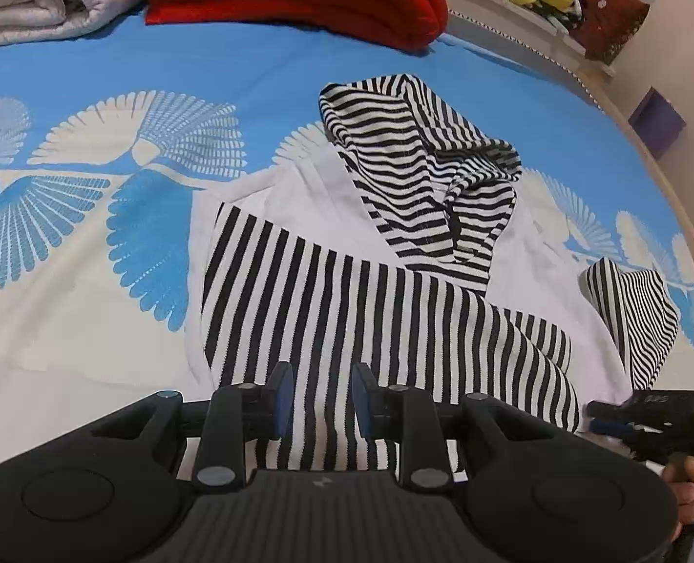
Q1. What's the distance from my viewpoint to the surface at (53, 360) in millimeters? Format: JSON
A1. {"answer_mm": 205}

Q2. Along the optical axis, what's the offset from the surface at (419, 237) to the surface at (485, 14) in millimeters? Format: JSON
A2. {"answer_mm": 525}

Q3. Distance, the surface at (485, 14) to the surface at (220, 364) in millimeters? Format: JSON
A3. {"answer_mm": 1248}

